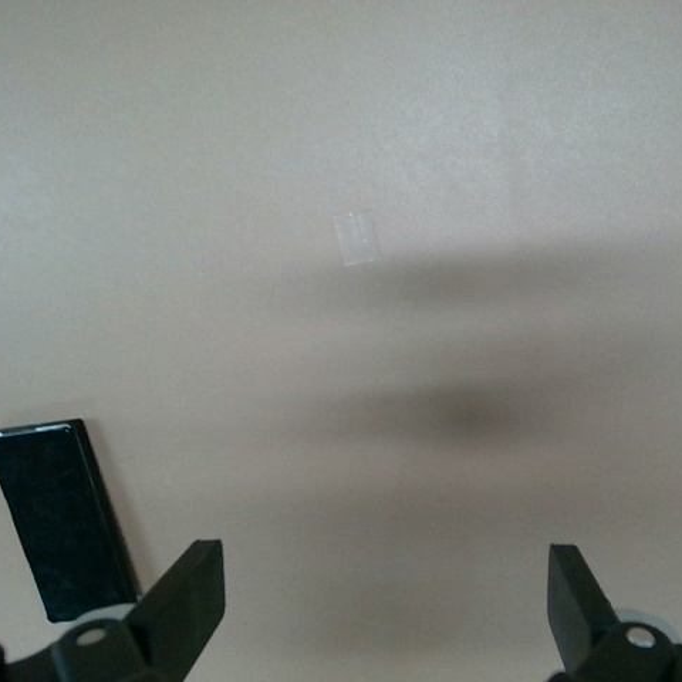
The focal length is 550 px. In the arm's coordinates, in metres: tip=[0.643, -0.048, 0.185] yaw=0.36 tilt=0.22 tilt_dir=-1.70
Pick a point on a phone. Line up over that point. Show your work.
Phone: pixel (43, 462)
Spot straight below the gripper: (436, 361)
Gap right in the picture ~ -0.278 m
Gap up in the picture ~ -0.075 m
Picture right, in the arm's axes = (cos(yaw), sin(yaw)) = (cos(0.36), sin(0.36)) = (0.936, 0.352)
Picture up, in the arm's axes = (-sin(yaw), cos(yaw)) = (-0.352, 0.936)
Move = gap right * picture right + gap up * picture up = -0.278 * (0.936, 0.352) + (-0.075) * (-0.352, 0.936) = (-0.234, -0.168) m
New position = tip + move = (0.643, -0.048) + (-0.234, -0.168) = (0.409, -0.216) m
Length of the move = sqrt((-0.234)**2 + (-0.168)**2) = 0.288 m
Lined up to begin with (within 0.02 m)? 0.288 >= 0.02, so no
